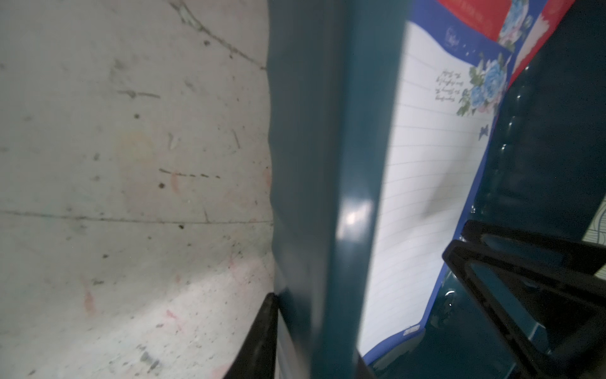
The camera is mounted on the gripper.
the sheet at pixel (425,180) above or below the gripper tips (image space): above
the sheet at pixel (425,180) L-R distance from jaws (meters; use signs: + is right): 0.07
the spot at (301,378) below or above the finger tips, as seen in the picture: below
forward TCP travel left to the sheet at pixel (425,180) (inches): 2
